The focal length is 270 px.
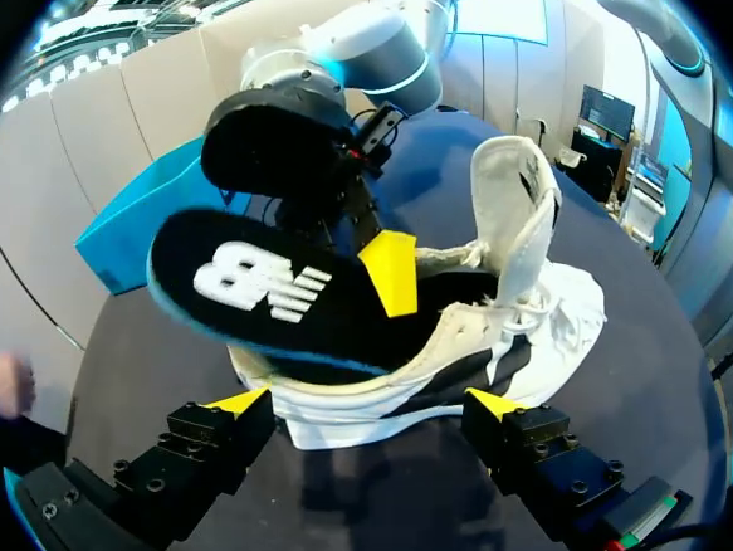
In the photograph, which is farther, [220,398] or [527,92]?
[527,92]

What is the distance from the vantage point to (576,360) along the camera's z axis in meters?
0.141

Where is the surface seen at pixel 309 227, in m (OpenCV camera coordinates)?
(-0.038, -0.032, 0.173)

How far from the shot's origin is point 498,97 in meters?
1.579

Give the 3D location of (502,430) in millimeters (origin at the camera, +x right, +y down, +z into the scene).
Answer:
(45, 51, 69)

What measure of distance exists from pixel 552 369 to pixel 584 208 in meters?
0.360

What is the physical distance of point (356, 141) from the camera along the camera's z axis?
143mm

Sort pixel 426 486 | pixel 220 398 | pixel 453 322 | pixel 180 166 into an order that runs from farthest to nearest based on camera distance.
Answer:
pixel 180 166 > pixel 220 398 > pixel 426 486 > pixel 453 322

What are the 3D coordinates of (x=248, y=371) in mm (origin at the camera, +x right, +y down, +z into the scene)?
(-63, 50, 125)

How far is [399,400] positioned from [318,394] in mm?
40

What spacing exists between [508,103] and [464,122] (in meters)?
1.549

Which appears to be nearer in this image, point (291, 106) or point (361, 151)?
point (291, 106)

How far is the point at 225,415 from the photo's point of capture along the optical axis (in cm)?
6.4

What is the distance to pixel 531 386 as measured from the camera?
138mm

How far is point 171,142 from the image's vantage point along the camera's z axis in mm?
1657

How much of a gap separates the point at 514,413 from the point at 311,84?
0.242 meters

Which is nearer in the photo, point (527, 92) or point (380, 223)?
point (380, 223)

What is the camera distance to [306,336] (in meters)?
0.097

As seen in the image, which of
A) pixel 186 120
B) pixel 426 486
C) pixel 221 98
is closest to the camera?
pixel 426 486

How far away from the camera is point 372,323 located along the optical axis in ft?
0.384

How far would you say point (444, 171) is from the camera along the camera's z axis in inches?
17.11

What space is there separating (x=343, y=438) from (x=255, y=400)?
9.9 centimetres
